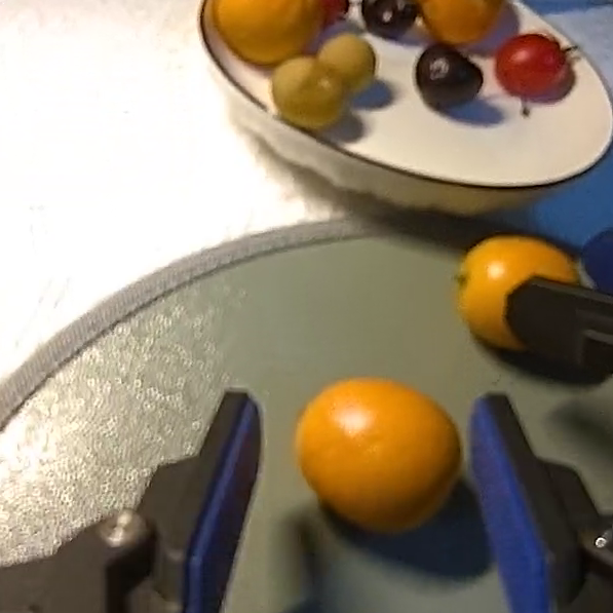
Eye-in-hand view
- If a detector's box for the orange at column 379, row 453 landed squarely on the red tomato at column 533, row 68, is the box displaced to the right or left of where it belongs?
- right
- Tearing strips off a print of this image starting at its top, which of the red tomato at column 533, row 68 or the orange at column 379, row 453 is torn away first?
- the red tomato
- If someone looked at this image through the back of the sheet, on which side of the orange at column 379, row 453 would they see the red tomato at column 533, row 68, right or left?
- left
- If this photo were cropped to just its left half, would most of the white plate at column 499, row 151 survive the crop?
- no
